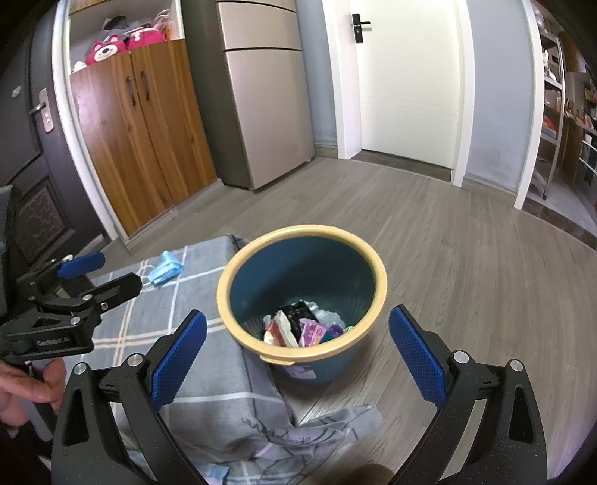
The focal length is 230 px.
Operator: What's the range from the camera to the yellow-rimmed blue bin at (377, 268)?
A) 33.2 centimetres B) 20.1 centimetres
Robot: A) 33.2 centimetres
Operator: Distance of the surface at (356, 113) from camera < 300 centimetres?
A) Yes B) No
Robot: A) Yes
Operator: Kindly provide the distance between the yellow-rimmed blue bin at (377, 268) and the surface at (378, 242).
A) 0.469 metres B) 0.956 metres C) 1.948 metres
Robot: A) 0.469 metres
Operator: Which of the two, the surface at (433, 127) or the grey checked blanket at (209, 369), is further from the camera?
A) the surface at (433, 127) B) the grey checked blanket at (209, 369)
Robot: A) the surface at (433, 127)
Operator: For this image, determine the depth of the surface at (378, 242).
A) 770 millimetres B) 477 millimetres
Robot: A) 770 millimetres
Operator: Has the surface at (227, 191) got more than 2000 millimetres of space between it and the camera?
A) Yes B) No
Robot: B) No
